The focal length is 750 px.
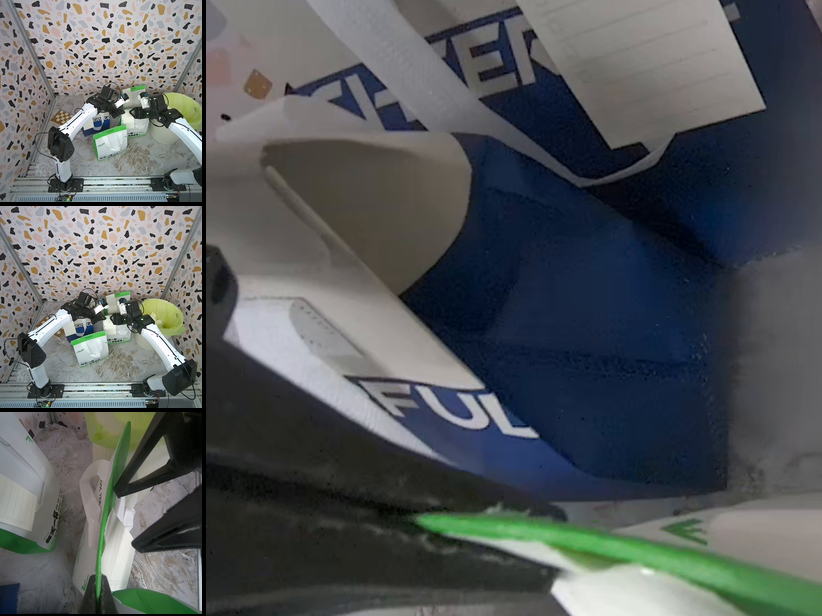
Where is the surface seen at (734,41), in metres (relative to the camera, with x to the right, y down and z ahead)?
(0.075, -0.087, 0.253)

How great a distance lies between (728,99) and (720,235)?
0.11m

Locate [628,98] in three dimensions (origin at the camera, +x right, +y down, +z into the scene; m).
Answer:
(0.044, -0.075, 0.292)

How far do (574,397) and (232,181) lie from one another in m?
0.13

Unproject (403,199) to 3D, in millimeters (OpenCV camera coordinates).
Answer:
(-28, -29, 244)

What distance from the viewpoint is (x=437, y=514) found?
0.417ft

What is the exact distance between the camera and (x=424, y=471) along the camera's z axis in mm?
127

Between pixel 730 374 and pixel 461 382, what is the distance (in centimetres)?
19.1

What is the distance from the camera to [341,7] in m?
0.32

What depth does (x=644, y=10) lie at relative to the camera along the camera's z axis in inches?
10.23

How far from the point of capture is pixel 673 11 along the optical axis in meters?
0.26

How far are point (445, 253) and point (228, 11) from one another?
0.494 ft

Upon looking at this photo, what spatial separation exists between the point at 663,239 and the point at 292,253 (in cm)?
18.6

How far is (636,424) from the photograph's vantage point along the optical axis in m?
0.31

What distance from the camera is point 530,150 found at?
347 mm

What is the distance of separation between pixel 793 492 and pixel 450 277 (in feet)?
0.65

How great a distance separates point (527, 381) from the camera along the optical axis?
269 millimetres

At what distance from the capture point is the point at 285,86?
1.223 ft
